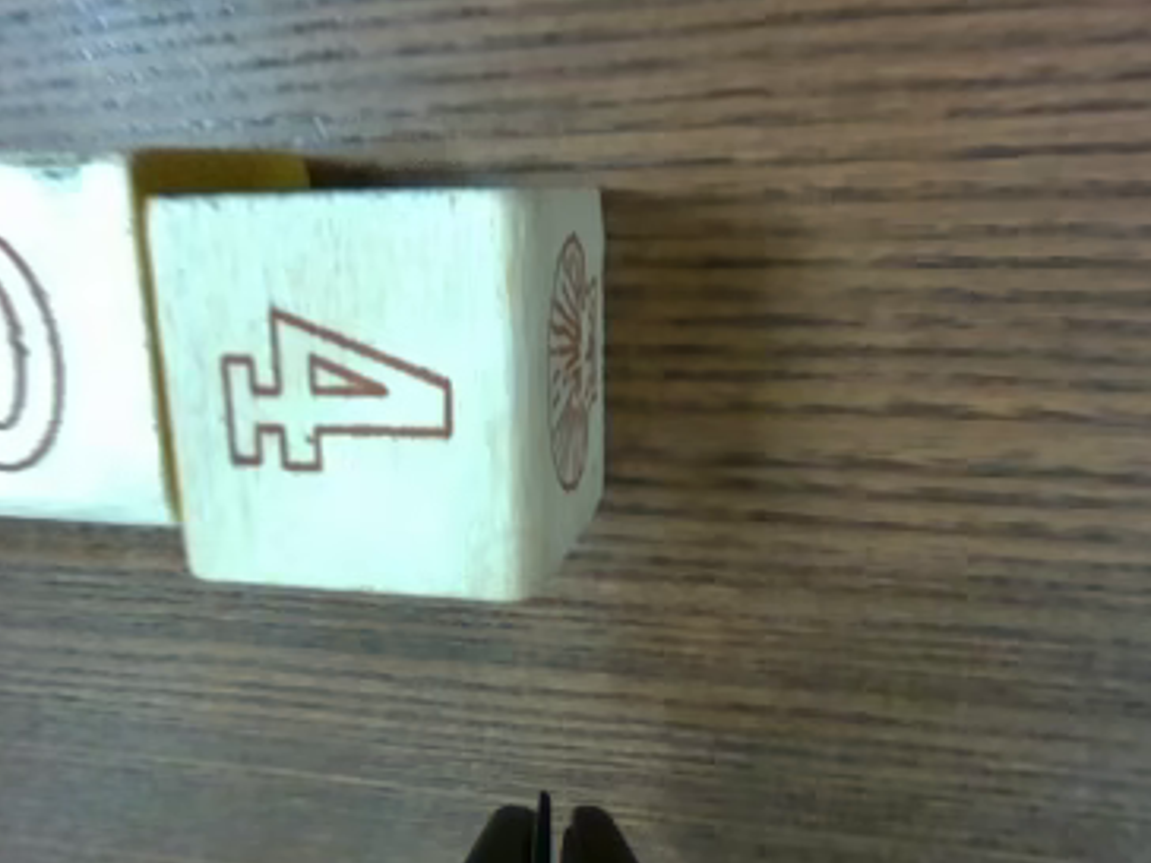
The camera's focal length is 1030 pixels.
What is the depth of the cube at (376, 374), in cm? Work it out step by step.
Real size ~ 3.0 cm
Edges: (376, 194), (376, 589)
Apparent size = 589 - 194 = 395 px
Distance from the camera = focal length * real size / apparent size = 1030 * 3.0 / 395 = 7.8 cm
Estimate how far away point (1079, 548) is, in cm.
9.6
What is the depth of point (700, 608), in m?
0.106
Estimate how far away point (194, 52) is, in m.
0.102
